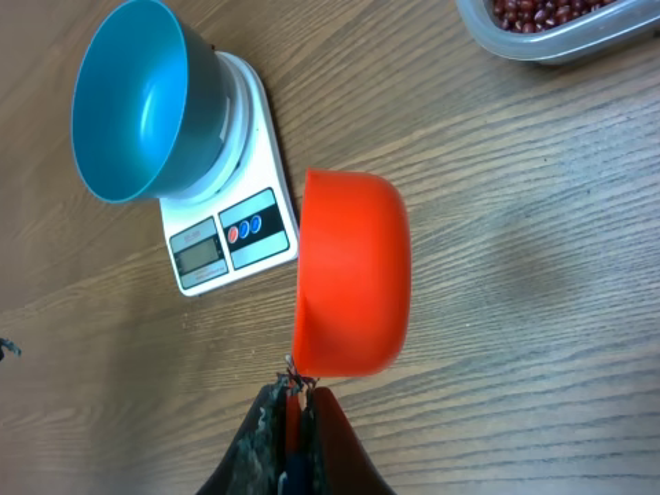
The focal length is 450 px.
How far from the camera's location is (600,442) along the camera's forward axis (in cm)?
26.2

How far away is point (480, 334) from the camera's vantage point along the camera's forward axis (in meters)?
0.299

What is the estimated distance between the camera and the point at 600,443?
26.2 centimetres

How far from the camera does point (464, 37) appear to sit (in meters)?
0.312

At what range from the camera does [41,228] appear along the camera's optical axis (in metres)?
0.639

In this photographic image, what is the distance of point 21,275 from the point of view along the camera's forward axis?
0.669m

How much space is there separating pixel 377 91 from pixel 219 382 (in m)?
0.300

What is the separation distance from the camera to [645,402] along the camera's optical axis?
25.1cm

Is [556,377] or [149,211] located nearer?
[556,377]

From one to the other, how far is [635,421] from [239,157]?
0.330 meters

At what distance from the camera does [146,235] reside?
0.497 metres

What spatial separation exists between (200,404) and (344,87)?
33.0 centimetres

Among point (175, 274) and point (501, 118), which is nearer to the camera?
point (501, 118)

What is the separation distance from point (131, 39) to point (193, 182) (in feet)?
0.478

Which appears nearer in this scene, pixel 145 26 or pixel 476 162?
pixel 476 162

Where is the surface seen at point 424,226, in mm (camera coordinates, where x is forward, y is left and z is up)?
(322, -67, 15)

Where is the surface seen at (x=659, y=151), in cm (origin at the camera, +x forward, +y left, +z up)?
(25.2, -18.1, 5.3)

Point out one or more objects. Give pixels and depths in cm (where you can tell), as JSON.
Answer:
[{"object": "bowl", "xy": [134, 102], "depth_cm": 43.0}, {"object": "tub", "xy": [560, 33], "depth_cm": 21.4}, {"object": "orange-red scoop", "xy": [349, 272]}]
